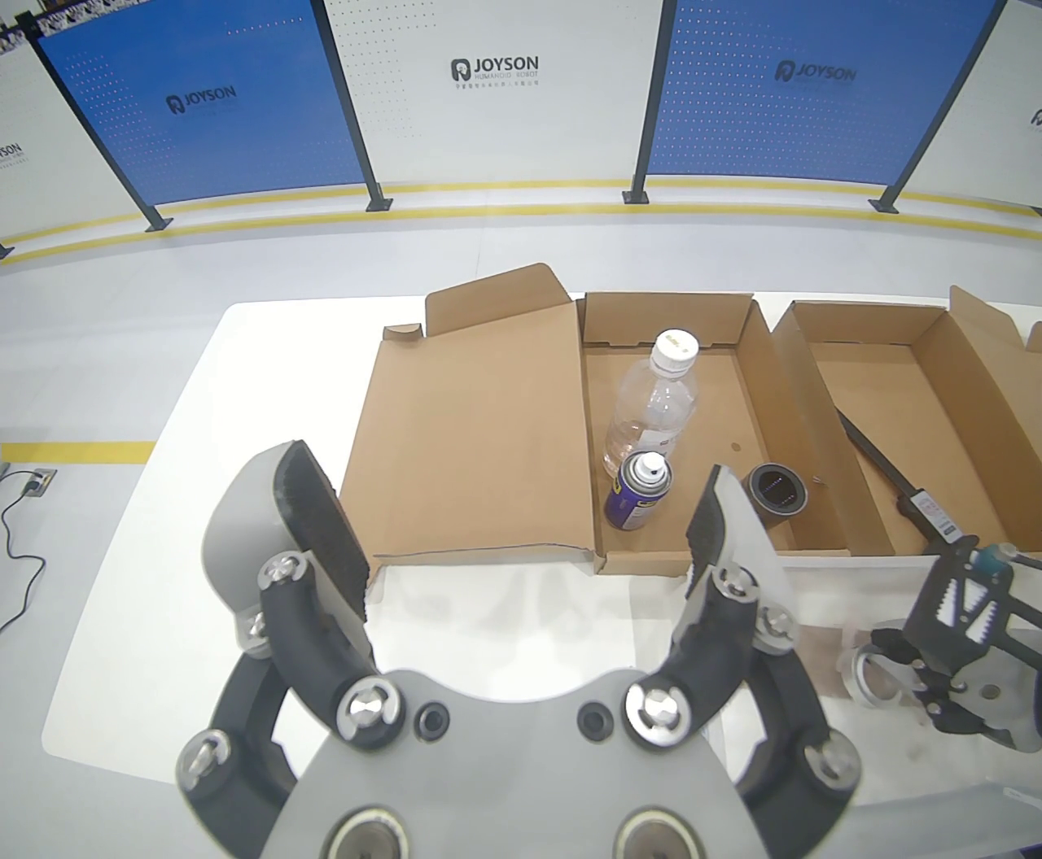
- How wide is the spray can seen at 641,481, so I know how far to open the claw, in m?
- About 0.039 m, judging by the image.
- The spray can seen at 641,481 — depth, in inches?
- About 12.3 in.
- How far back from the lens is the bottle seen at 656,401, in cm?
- Looks like 30.3 cm.
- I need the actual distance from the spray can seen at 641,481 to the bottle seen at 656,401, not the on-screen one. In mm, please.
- It's about 65 mm.
